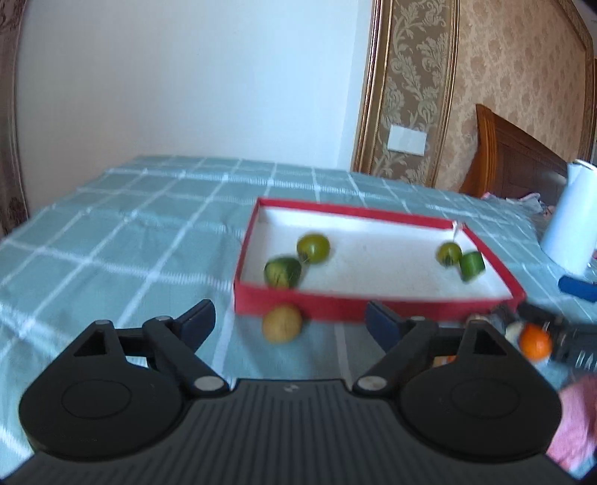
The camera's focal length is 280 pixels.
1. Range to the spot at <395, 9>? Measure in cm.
64.6
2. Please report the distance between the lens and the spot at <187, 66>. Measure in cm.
68.8
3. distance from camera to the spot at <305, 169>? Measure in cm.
64.1
